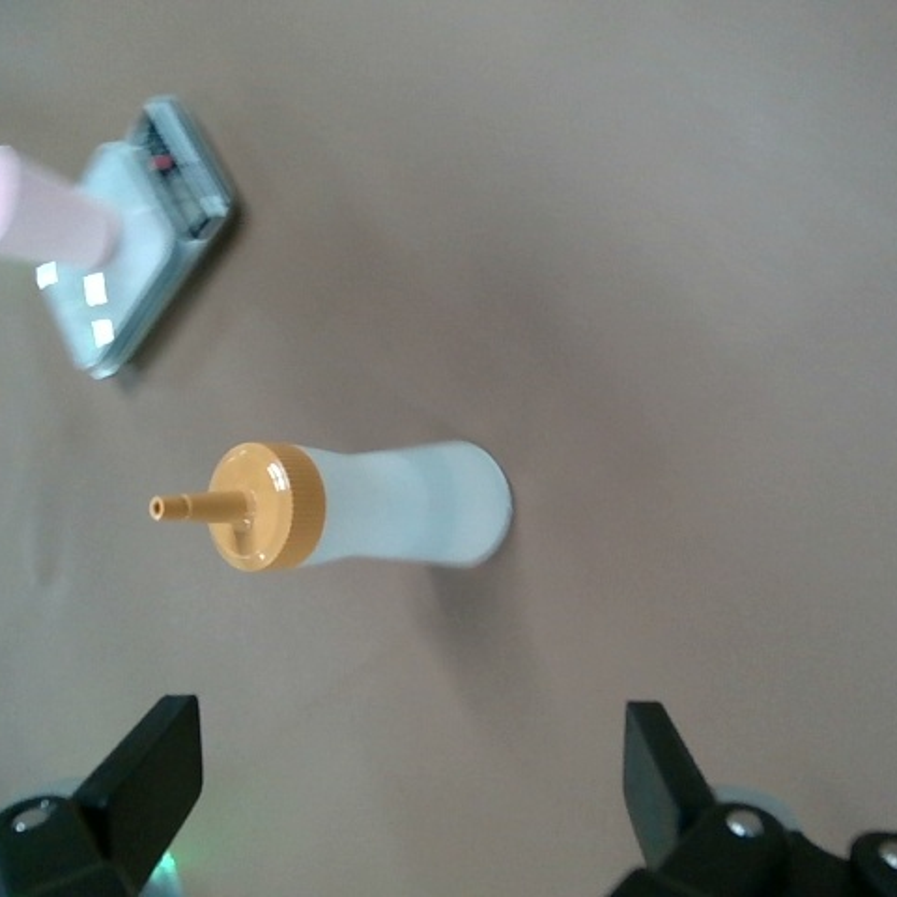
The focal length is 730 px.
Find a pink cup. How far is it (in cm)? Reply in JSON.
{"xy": [32, 206], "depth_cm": 50.7}
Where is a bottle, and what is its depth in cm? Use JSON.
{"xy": [369, 509], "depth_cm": 30.7}
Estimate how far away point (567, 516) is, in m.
0.383
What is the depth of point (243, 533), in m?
0.284
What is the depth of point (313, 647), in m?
0.480
